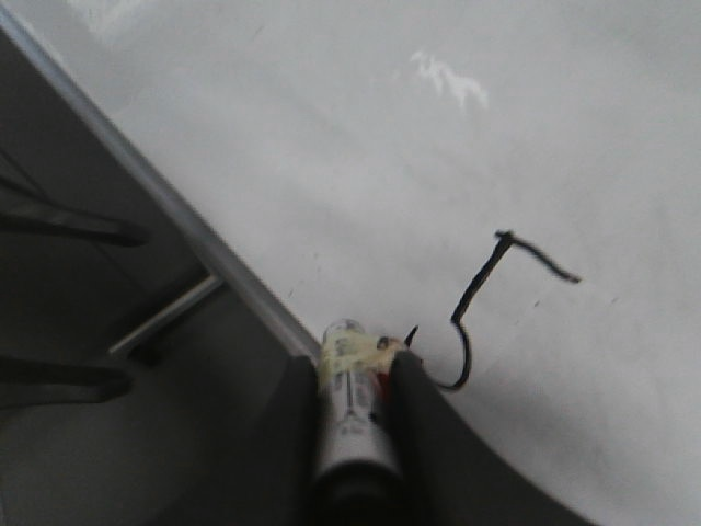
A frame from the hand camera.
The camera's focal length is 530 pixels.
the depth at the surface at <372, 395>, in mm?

108 mm.

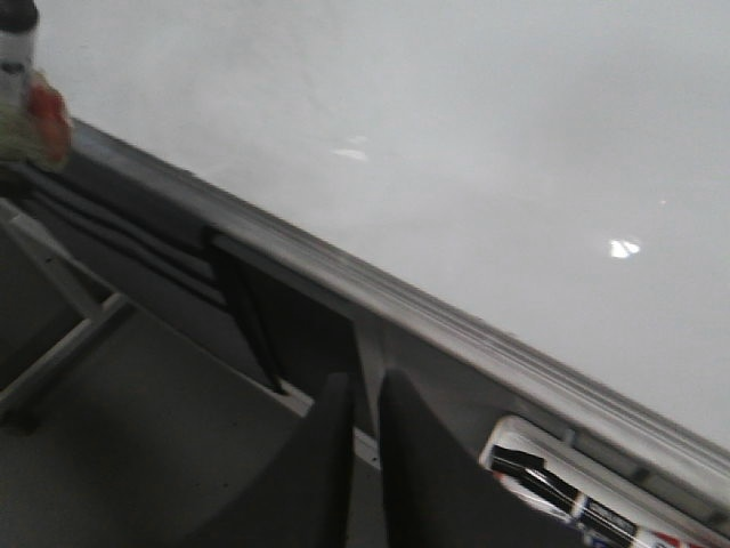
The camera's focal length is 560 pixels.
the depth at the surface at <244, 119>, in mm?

279 mm.

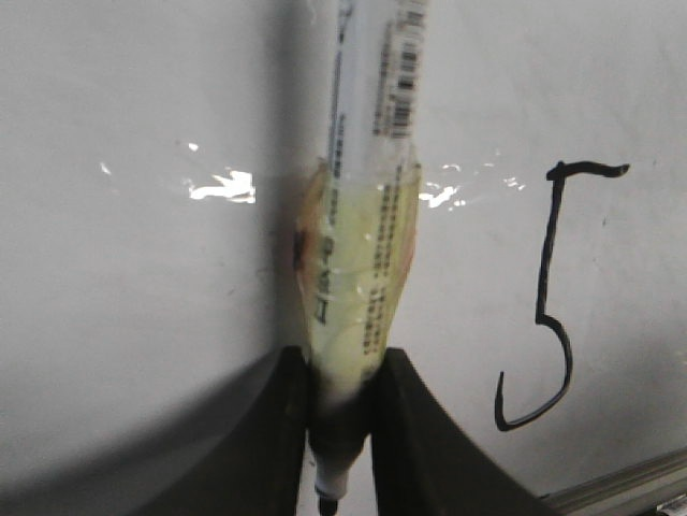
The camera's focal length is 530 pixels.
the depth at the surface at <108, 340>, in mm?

108 mm.

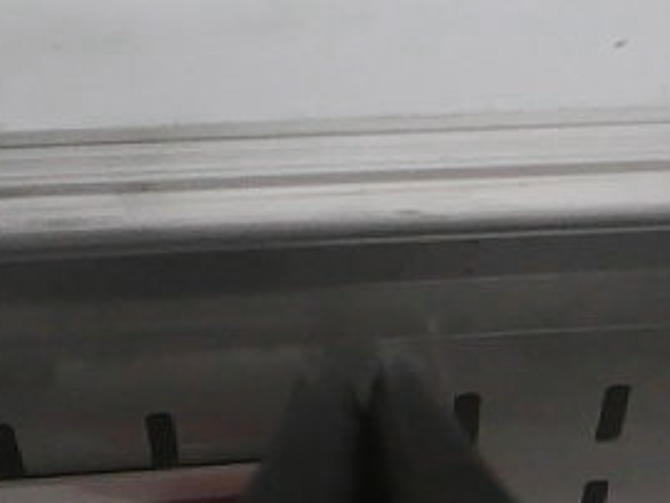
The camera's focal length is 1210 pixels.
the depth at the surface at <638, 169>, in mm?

216 mm.

